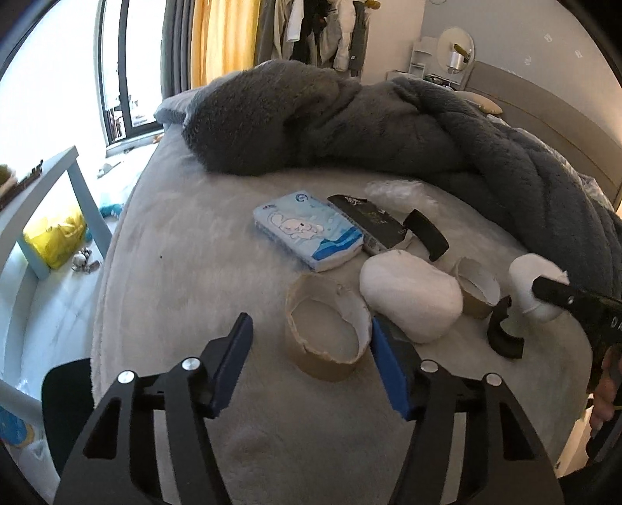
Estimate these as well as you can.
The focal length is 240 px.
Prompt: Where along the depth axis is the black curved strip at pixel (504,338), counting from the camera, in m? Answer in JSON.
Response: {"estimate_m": 0.123}

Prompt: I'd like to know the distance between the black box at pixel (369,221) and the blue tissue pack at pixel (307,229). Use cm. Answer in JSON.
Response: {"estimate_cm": 5.9}

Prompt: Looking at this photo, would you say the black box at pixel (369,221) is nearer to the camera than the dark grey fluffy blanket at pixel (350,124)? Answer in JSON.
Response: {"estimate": true}

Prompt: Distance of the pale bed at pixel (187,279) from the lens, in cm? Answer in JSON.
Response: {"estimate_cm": 13.7}

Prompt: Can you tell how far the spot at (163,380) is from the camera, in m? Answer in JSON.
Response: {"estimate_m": 0.067}

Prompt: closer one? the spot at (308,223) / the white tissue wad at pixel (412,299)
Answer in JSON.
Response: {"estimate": "white tissue wad at pixel (412,299)"}

